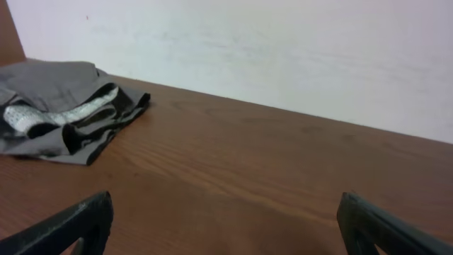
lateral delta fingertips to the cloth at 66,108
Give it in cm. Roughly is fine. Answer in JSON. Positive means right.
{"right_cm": -30}
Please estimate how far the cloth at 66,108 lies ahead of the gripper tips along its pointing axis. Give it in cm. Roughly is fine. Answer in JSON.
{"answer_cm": 33}
